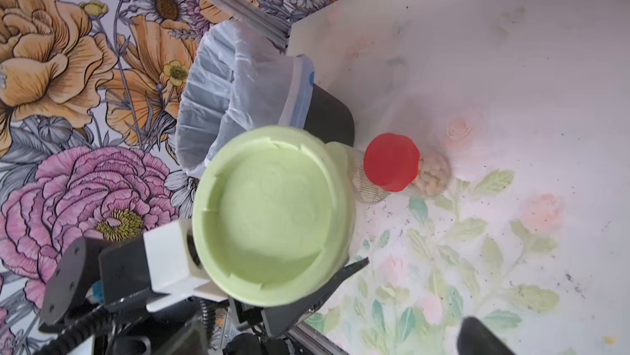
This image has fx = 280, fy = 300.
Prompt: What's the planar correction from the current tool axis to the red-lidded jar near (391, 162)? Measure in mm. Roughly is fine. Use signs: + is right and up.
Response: 72, -64

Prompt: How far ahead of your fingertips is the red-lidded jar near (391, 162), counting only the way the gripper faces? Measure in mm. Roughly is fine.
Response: 258

